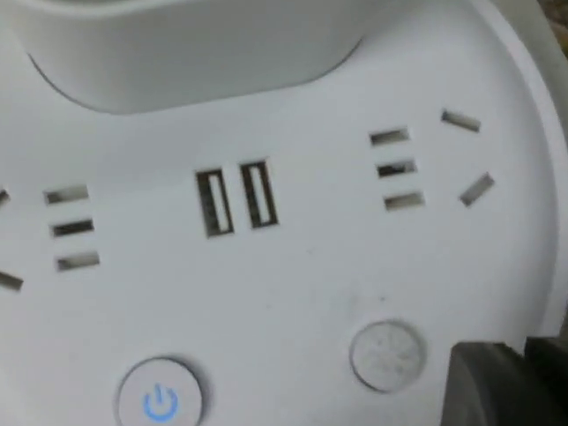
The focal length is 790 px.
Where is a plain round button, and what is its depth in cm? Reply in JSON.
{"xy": [388, 355], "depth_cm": 14.5}
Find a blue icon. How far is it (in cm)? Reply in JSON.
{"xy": [161, 404], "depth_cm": 14.1}
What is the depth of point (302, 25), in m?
0.116
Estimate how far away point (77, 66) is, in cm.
12.2
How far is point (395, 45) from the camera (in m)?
0.155
